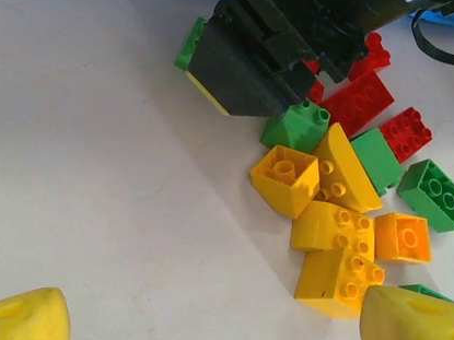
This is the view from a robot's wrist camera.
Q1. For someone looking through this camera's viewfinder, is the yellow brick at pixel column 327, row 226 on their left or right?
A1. right

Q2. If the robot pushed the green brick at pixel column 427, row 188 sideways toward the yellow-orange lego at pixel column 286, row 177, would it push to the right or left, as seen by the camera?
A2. left

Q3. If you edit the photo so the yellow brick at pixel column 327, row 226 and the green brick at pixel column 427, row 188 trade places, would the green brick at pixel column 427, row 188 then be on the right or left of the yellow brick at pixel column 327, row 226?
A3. left

